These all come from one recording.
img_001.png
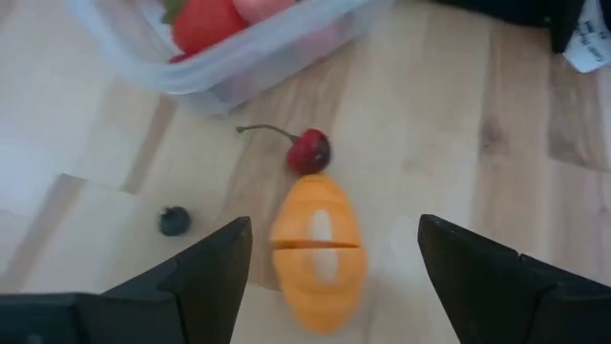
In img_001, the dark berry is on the left.
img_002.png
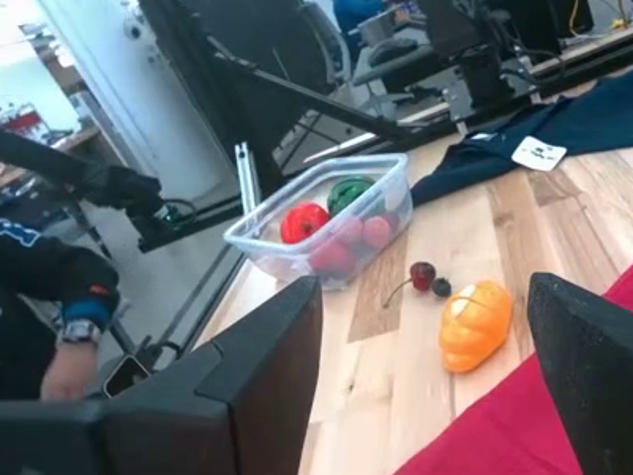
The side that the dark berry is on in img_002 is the right.
